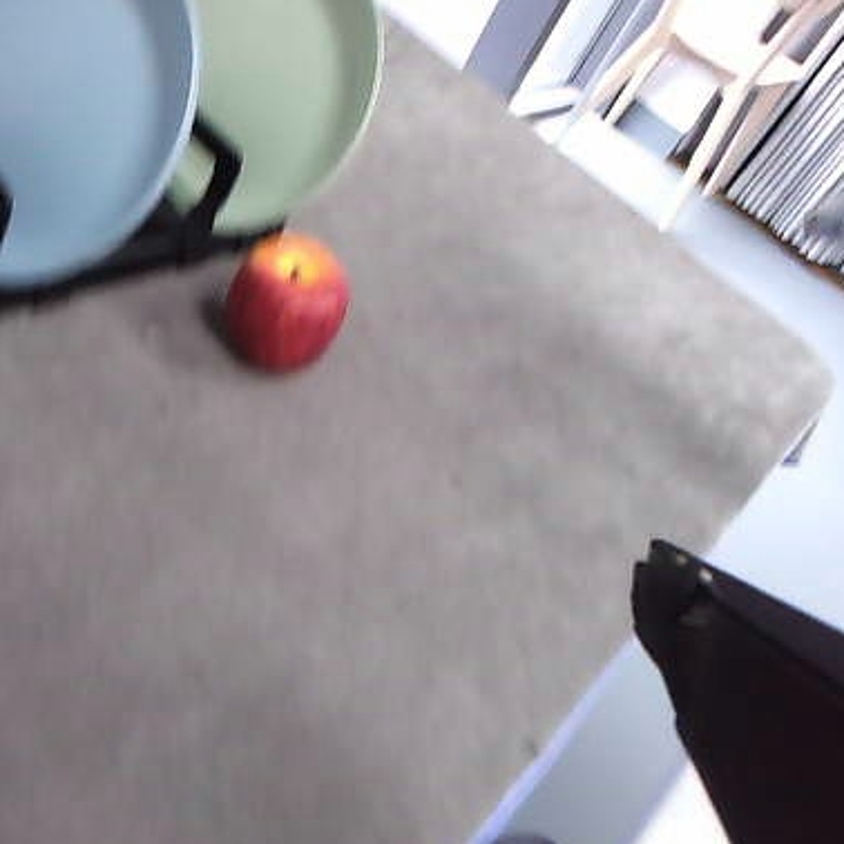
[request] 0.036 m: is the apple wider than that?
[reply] yep
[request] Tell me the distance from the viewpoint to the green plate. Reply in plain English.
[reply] As far as I can tell, the green plate is 0.645 m from the camera.
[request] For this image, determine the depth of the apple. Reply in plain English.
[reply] Along the camera's viewing axis, the apple is 0.564 m out.
